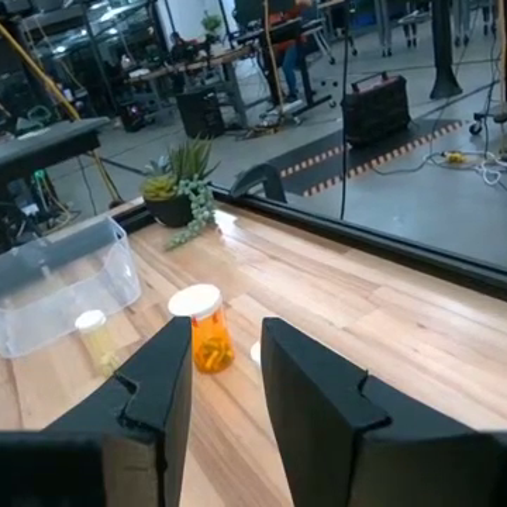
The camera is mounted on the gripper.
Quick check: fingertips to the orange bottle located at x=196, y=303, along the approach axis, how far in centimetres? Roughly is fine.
around 25 cm
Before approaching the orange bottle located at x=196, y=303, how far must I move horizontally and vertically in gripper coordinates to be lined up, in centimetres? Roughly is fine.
left by 1 cm and down by 12 cm
